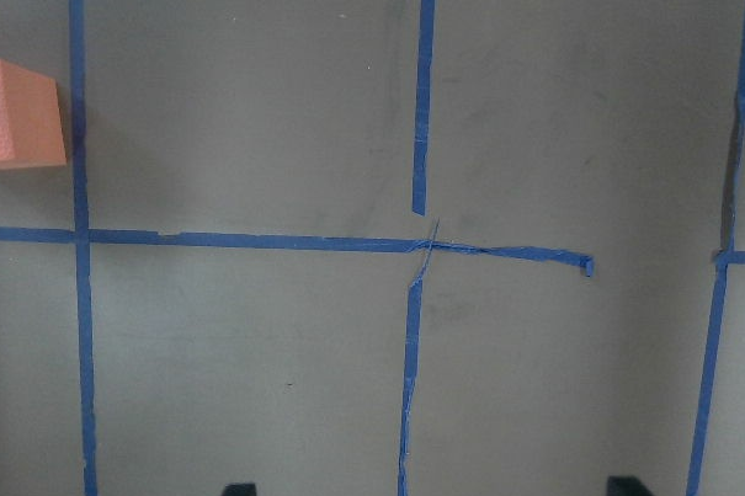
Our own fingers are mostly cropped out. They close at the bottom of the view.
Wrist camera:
In the gripper's camera frame, the direction toward the orange block at (26, 132) is up.
Relative to my fingers, the orange block at (26, 132) is on my left.
